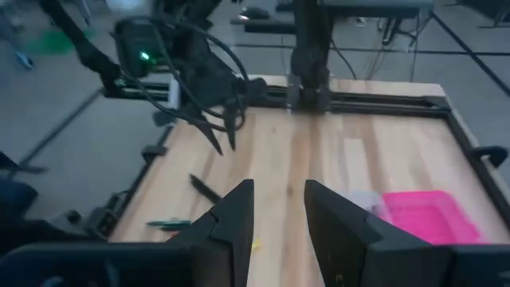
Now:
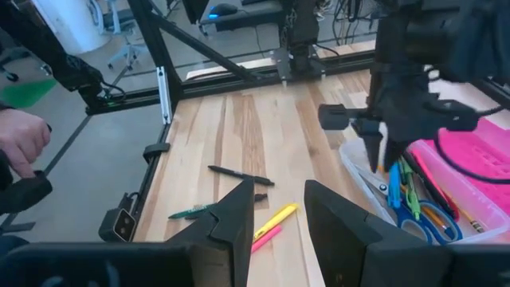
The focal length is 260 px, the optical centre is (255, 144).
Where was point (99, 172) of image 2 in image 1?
[111, 134]
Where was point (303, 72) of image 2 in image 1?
[309, 103]
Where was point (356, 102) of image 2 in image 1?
[348, 149]
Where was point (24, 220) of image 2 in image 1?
[38, 164]
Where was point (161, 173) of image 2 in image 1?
[152, 176]
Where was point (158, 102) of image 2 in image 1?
[166, 100]
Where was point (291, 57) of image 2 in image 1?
[301, 87]
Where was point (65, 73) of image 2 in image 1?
[88, 54]
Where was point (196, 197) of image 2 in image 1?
[175, 209]
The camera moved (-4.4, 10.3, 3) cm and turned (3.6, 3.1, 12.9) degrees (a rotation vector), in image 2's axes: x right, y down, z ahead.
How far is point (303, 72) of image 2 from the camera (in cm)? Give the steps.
Match in image 1: (309, 103)
Lens distortion: small
Corrected for the turn = (309, 103) rotated by (-3.6, -3.1, -12.9) degrees = (286, 111)
Disparity in y = 111 − 72 = 39 px
Pixels from centre = 111 − 144 = -33 px
Depth = (focal length × move down − pixels from centre × move ahead) / disparity = (260 × 10.3 − (-33) × 3) / 39 = (2678 − (-99)) / 39 = 2777 / 39 = 71.2 cm
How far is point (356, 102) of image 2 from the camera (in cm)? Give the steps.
Match in image 1: (348, 149)
Lens distortion: small
Corrected for the turn = (348, 149) rotated by (-3.6, -3.1, -12.9) degrees = (333, 146)
Disparity in y = 146 − 102 = 44 px
Pixels from centre = 146 − 144 = 2 px
Depth = (focal length × move down − pixels from centre × move ahead) / disparity = (260 × 10.3 − 2 × 3) / 44 = (2678 − 6) / 44 = 2672 / 44 = 60.7 cm
